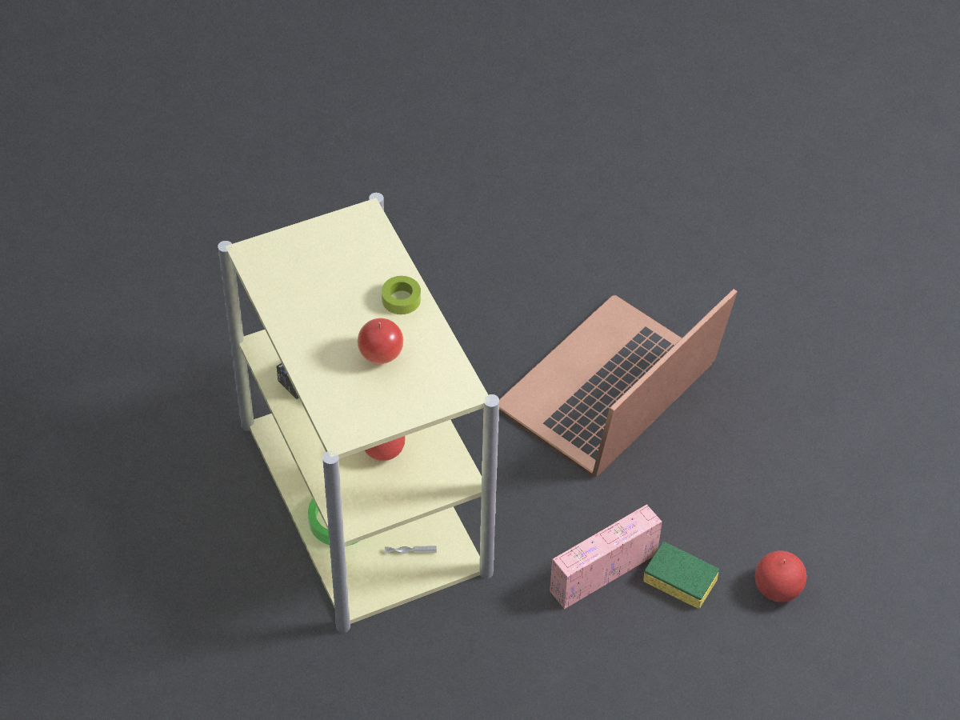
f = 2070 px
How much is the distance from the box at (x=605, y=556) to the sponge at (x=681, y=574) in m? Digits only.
0.13
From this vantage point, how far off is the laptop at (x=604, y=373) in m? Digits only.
3.33
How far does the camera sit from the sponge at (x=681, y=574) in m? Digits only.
3.08
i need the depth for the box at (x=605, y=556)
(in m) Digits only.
3.03
